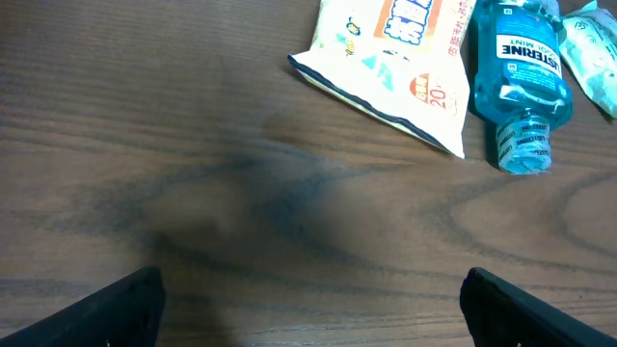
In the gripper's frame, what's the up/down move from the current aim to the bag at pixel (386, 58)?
50 mm up

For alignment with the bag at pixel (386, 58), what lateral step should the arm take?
51 mm to the right

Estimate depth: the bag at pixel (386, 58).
210 mm

